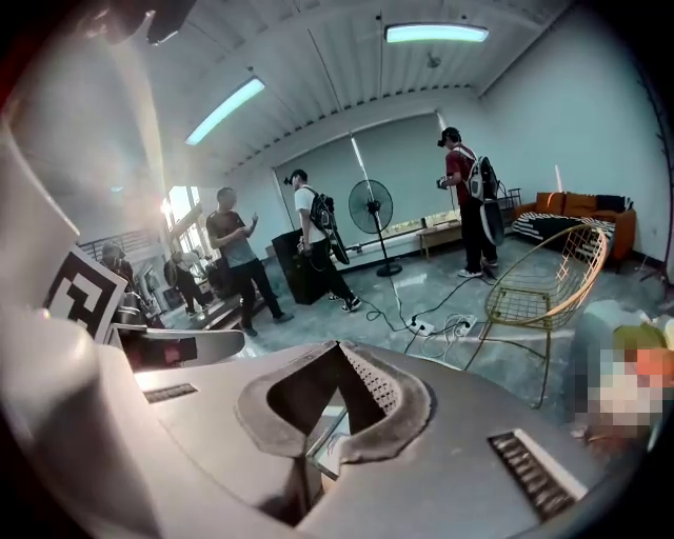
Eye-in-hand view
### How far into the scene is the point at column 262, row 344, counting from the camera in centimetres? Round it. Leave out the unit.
161

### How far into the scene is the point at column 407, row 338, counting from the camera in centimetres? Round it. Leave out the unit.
108

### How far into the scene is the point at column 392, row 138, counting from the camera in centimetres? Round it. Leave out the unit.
244

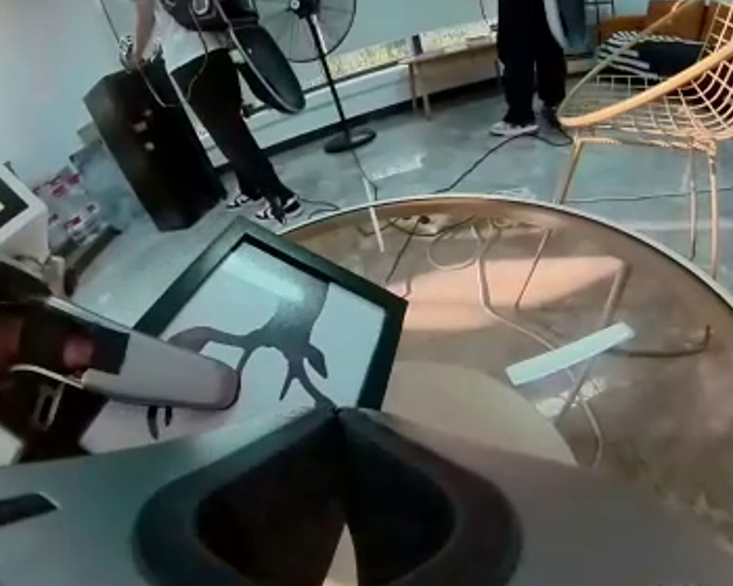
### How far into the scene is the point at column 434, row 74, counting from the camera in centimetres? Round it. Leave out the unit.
237

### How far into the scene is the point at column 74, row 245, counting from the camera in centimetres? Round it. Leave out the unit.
210

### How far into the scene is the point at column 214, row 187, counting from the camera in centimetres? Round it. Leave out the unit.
201

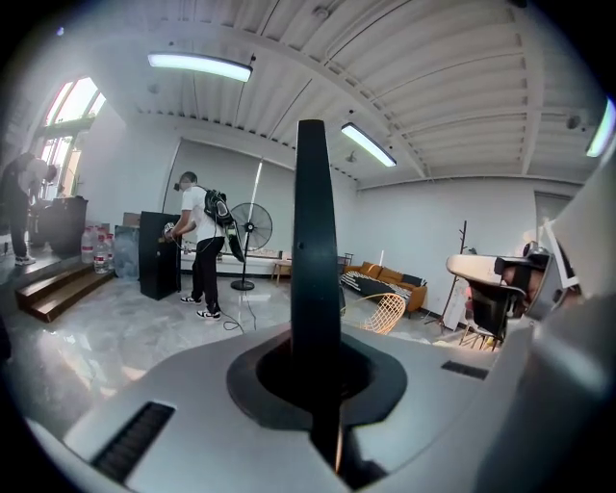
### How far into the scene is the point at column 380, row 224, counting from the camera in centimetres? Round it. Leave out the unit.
337

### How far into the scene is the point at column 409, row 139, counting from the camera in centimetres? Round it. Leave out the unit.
175

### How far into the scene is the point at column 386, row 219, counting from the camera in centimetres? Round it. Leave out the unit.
327

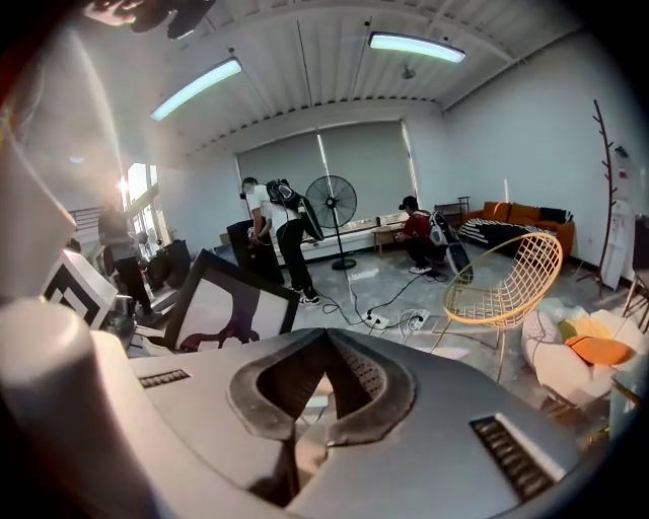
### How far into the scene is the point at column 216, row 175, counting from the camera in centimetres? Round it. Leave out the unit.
268

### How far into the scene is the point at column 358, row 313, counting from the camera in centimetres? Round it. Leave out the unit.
132

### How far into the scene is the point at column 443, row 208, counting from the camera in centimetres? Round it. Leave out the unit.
261

